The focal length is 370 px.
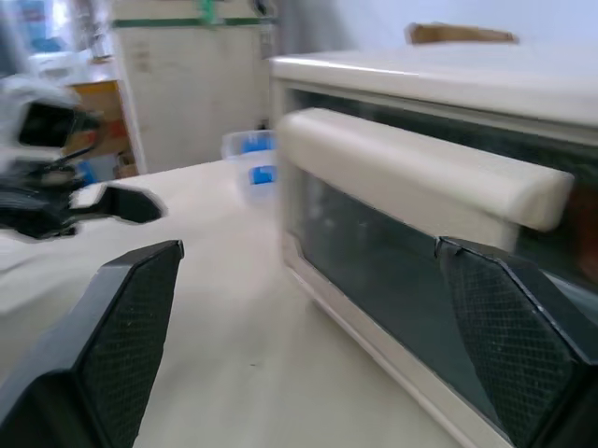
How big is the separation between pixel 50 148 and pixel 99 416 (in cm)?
27.5

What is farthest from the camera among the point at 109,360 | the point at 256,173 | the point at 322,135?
the point at 256,173

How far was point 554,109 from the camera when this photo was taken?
0.406ft

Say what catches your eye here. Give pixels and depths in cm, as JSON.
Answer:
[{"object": "bar handle", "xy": [420, 173], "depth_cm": 14.3}]

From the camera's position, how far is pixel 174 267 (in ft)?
0.323

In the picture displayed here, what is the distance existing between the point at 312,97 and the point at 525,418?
225mm

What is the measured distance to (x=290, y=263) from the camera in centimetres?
30.7

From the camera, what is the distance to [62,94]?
0.270m

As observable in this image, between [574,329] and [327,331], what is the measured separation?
0.255 meters

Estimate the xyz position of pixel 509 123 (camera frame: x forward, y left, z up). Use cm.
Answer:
(14.1, -8.4, 3.9)

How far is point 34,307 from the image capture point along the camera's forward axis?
332 millimetres

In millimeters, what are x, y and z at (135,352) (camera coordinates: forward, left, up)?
(73, 31, -26)

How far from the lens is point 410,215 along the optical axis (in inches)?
6.09

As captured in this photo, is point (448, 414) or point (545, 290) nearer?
point (545, 290)

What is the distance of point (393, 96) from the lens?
0.187 m

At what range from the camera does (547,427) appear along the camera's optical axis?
0.202ft

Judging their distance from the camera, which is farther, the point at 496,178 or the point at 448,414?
the point at 448,414

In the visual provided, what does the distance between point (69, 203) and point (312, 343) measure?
0.724 feet
